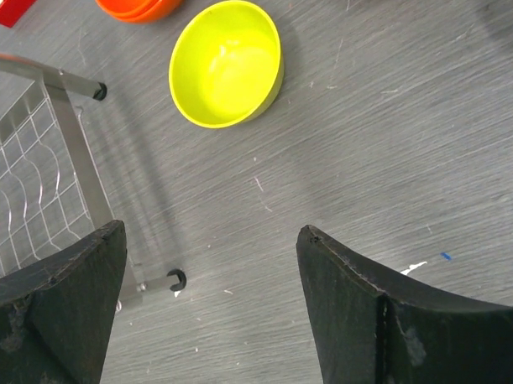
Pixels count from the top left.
tool tip to the yellow bowl @ (226, 73): 25.0cm
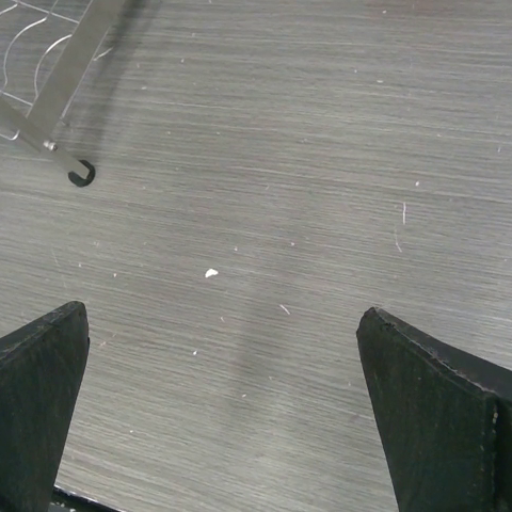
tool tip to the dish rack @ (28, 48): 43.2cm
